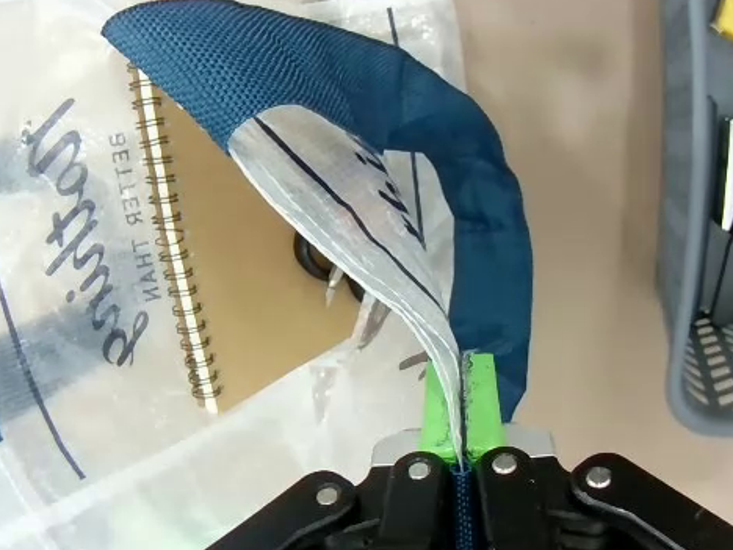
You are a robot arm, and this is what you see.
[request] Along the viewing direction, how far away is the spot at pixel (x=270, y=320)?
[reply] I'd estimate 30.6 cm.
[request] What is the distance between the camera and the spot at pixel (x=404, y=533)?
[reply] I'd estimate 8.5 cm.
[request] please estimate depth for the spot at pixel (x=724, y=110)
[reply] The depth is 28.9 cm.
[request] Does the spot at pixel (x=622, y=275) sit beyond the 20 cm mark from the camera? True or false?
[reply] True
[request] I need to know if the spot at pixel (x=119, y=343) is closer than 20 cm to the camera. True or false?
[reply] False
